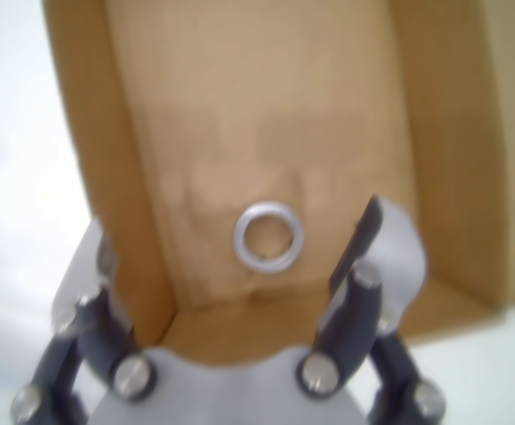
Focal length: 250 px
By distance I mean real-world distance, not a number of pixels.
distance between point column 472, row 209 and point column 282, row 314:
0.13 metres
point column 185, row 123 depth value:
0.18 metres
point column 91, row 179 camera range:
0.12 metres
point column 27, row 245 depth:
0.18 metres
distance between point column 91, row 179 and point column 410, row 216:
0.22 metres
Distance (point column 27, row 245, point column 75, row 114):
0.14 metres
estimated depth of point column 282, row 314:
0.18 metres
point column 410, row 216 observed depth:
0.20 metres
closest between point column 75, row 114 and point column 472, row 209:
Point column 75, row 114
